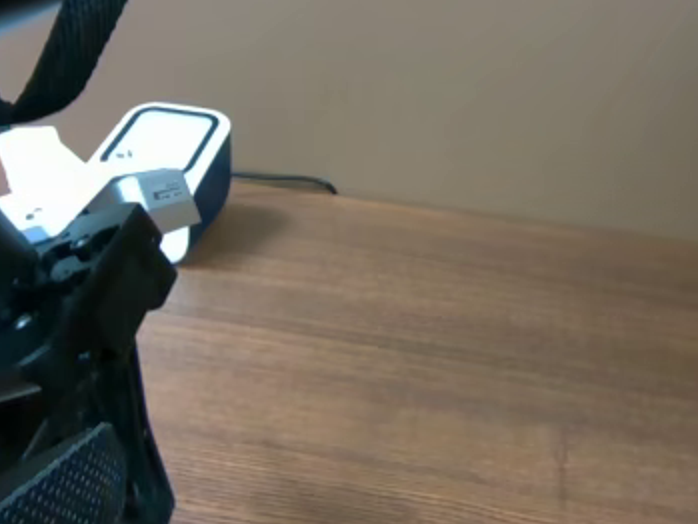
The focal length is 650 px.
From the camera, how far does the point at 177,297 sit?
474 mm

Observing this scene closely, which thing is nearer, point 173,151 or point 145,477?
point 145,477

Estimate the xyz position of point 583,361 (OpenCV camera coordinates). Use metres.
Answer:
(0.157, 0.066, 0.422)

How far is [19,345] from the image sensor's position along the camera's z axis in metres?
0.152

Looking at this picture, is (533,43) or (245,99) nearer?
(533,43)

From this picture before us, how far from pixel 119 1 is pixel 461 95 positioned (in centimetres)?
46.0

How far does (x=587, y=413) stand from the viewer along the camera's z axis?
1.242 feet

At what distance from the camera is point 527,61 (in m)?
0.546

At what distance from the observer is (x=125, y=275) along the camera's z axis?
0.176 meters

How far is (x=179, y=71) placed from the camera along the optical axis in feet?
2.039

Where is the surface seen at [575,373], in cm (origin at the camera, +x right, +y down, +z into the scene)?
(14.7, 7.2, 41.1)

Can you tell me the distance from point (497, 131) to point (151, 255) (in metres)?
0.454

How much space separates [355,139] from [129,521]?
1.507 feet

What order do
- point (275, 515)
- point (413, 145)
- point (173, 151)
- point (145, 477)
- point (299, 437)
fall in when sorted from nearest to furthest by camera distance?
point (145, 477)
point (275, 515)
point (299, 437)
point (173, 151)
point (413, 145)

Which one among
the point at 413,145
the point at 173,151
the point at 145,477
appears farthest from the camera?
the point at 413,145

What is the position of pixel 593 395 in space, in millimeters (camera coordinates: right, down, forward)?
(153, 83, 393)

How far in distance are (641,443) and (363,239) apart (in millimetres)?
286

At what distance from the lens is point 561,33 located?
529 millimetres

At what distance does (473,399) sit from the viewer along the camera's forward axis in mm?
387

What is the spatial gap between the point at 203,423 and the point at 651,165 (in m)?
0.445

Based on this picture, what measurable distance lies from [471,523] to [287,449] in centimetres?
10.2

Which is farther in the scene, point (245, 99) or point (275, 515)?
point (245, 99)

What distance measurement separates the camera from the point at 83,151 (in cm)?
68.3
